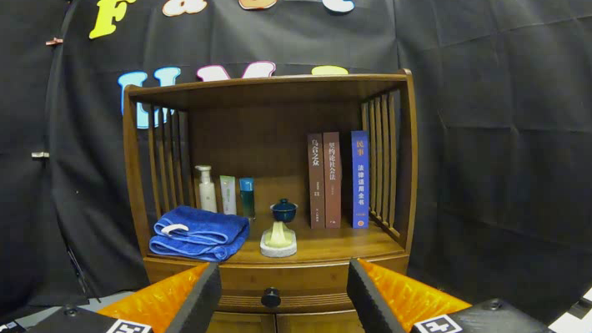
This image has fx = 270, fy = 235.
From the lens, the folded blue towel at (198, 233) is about 515mm away.
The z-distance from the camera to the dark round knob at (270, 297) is 448mm.
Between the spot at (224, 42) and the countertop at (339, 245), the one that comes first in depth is the countertop at (339, 245).
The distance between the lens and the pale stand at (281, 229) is 541mm.
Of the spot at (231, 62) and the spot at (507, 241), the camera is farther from the spot at (231, 62).
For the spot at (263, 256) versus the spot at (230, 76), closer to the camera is the spot at (263, 256).
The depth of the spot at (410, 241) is 482mm.
